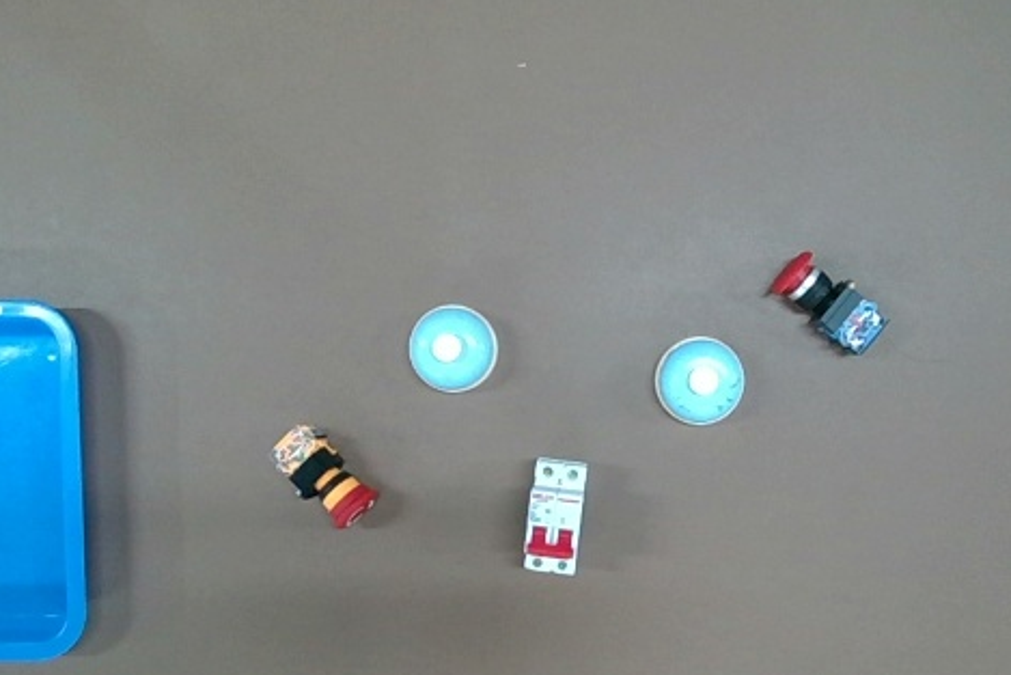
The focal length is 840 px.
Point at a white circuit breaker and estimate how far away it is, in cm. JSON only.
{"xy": [557, 492], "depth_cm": 56.8}
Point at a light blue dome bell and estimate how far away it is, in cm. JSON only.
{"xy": [451, 348], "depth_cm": 58.0}
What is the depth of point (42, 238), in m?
0.62
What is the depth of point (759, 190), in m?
0.61
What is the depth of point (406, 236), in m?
0.62
